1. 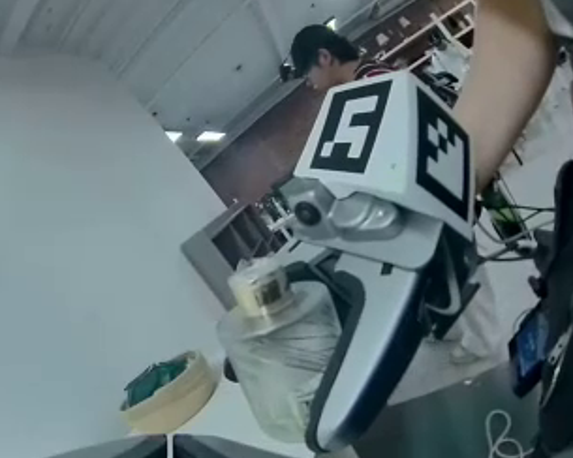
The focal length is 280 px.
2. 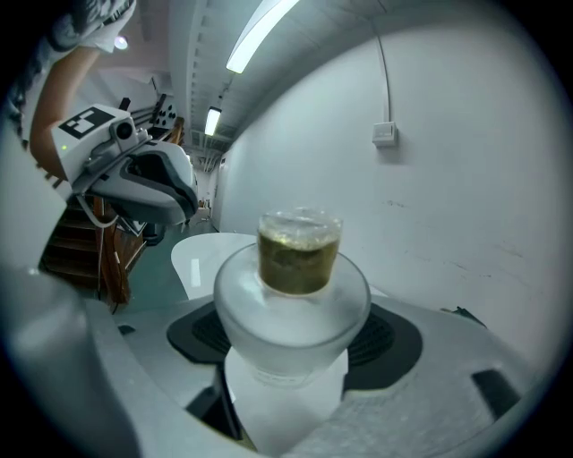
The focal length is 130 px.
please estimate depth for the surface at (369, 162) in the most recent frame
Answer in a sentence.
The surface at (369, 162) in the most recent frame lies at roughly 50 cm from the camera.
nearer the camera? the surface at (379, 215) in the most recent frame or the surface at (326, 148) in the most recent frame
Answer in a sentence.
Weighing the surface at (379, 215) in the most recent frame against the surface at (326, 148) in the most recent frame for camera distance, the nearer is the surface at (379, 215) in the most recent frame.
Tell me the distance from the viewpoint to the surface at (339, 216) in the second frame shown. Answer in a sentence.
Measured from the camera, the surface at (339, 216) in the second frame shown is 62 cm away.
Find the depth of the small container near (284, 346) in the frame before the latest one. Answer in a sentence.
The camera's distance to the small container near (284, 346) in the frame before the latest one comes out to 15 cm.
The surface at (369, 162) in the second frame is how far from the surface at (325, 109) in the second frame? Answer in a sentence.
In the real scene, the surface at (325, 109) in the second frame and the surface at (369, 162) in the second frame are separated by 55 cm, point to point.
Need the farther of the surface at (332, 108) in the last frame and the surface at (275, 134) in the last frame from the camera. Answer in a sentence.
Between the surface at (332, 108) in the last frame and the surface at (275, 134) in the last frame, the object deeper in the scene is the surface at (275, 134) in the last frame.
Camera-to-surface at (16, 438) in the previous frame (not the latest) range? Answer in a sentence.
The range from the camera to the surface at (16, 438) in the previous frame (not the latest) is 30 cm.
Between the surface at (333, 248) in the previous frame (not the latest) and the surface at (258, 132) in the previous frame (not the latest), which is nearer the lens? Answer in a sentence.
For the surface at (258, 132) in the previous frame (not the latest) versus the surface at (333, 248) in the previous frame (not the latest), closer to the camera is the surface at (333, 248) in the previous frame (not the latest).
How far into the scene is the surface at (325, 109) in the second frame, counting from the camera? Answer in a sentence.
The camera depth at the surface at (325, 109) in the second frame is 71 cm.
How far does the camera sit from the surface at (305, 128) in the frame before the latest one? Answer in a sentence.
The surface at (305, 128) in the frame before the latest one sits 669 cm from the camera.
